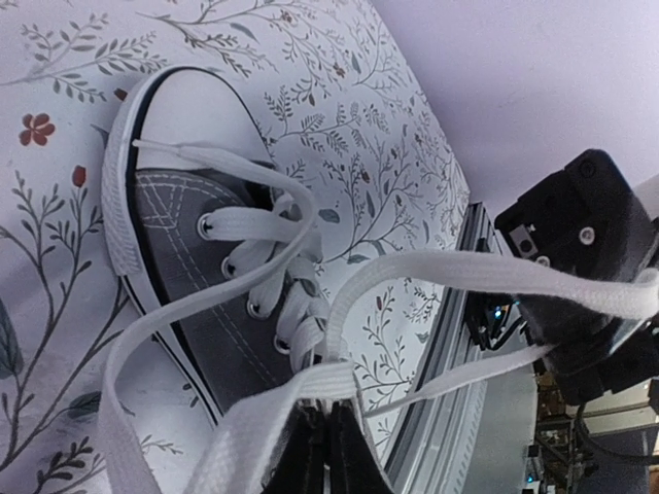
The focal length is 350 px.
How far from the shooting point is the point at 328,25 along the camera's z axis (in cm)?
33.3

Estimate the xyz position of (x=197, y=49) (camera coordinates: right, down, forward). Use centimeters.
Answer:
(-7.9, -11.8, 18.4)

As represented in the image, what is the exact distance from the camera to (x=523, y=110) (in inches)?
19.91

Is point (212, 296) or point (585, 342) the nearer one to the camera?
point (585, 342)

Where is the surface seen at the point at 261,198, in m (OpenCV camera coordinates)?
(-0.024, -0.017, 0.130)

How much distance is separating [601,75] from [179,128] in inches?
24.68

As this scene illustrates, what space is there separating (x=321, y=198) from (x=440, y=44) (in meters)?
0.45

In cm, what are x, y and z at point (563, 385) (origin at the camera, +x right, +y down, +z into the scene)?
(10.3, 6.2, 11.9)

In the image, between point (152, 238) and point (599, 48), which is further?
point (599, 48)

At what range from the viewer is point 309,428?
0.08 metres

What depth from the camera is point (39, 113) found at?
107 millimetres

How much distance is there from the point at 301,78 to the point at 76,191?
0.20 metres

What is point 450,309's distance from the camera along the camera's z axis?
14.68 inches

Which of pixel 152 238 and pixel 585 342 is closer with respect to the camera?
pixel 585 342

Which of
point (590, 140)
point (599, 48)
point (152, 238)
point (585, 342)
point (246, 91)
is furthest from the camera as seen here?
point (590, 140)

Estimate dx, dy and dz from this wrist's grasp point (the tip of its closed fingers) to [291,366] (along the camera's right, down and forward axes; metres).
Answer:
(-0.012, -0.010, 0.018)

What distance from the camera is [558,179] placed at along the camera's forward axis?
0.404 ft

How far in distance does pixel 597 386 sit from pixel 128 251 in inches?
7.64

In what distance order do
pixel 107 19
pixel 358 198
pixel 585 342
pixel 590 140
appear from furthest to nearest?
pixel 590 140 → pixel 358 198 → pixel 107 19 → pixel 585 342

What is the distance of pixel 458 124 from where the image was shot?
56.9 cm

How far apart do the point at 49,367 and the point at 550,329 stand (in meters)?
0.16

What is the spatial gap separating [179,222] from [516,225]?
142 millimetres

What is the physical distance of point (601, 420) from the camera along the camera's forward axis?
3123 millimetres

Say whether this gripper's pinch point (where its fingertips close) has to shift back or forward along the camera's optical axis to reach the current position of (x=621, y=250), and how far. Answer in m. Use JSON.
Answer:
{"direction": "back", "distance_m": 0.017}

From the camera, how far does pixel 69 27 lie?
0.12m

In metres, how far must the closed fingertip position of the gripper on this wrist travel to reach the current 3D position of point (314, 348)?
0.02

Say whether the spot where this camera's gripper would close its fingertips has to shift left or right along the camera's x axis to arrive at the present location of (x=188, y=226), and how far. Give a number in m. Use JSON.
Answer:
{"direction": "left", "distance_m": 0.045}
